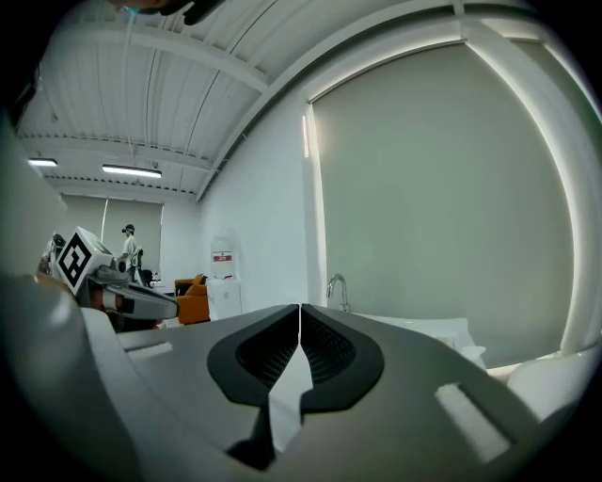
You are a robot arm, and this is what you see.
**Question:** Which one is less deep in the scene, point [349, 124] or point [208, 211]? Format: JSON
**Answer:** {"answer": "point [349, 124]"}

**Question:** Estimate how far point [334, 105] lies from point [368, 246] in the physical scene. In centimetres, please. Format: JSON
**Answer:** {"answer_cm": 115.7}

**Question:** Could you check which is nearer to the camera, point [290, 105] or point [244, 181]? Format: JSON
**Answer:** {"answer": "point [290, 105]"}

**Question:** For this image, determine the depth of point [368, 246]. In centimetres, please. Format: JSON
**Answer:** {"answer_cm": 73.4}

**Question:** Now determine: point [334, 105] or point [392, 203], which is farther from the camera? Format: JSON
**Answer:** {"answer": "point [334, 105]"}

**Question:** Between point [392, 203] and point [349, 124], what's the distance, in centimetres? Format: JSON
**Answer:** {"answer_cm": 66.6}

